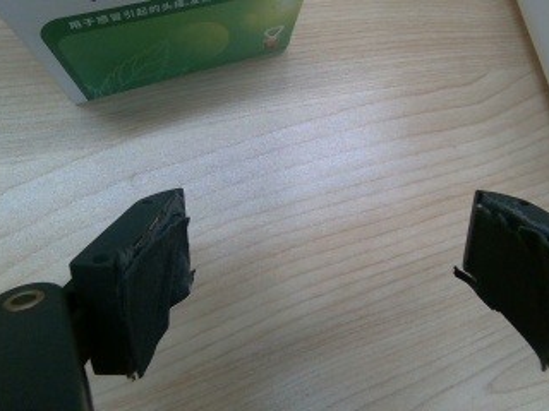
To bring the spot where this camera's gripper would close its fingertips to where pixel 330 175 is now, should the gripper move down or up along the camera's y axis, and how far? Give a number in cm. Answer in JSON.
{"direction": "up", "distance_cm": 2.0}

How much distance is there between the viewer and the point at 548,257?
0.069 m

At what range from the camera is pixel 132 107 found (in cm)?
14.2

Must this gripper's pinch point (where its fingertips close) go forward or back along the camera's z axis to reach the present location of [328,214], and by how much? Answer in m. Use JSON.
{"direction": "forward", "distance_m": 0.034}

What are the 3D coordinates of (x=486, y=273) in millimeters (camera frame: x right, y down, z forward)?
(51, 16, 87)

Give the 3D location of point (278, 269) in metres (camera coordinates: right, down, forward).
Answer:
(0.002, 0.024, 0.141)

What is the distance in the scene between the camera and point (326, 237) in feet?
0.478

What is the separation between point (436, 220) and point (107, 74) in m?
0.137

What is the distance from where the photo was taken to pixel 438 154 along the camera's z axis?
0.524 ft

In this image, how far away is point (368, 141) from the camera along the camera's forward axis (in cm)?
15.5

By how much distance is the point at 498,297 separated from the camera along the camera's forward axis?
3.29 inches

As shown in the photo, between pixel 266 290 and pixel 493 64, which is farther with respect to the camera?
pixel 493 64

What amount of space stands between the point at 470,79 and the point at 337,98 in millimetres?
68

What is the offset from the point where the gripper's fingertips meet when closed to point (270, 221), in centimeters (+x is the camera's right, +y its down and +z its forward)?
(-1.6, -0.1, 3.0)

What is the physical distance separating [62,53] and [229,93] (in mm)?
59

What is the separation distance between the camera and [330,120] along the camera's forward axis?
0.505 ft

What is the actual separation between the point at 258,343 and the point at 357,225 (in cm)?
5.9

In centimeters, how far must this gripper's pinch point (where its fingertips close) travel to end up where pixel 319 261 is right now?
3.4

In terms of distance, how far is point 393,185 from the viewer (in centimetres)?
15.4

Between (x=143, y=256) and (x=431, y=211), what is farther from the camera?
(x=431, y=211)

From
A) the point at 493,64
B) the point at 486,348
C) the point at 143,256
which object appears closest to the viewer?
the point at 143,256

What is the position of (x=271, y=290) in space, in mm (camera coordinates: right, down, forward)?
(-1, 32, 139)

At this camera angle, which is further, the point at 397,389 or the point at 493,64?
the point at 493,64

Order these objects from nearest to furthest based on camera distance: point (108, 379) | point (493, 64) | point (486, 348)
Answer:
point (108, 379)
point (486, 348)
point (493, 64)

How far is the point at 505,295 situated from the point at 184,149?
113mm

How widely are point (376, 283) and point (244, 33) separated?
0.106 m

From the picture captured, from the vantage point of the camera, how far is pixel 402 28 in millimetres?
167
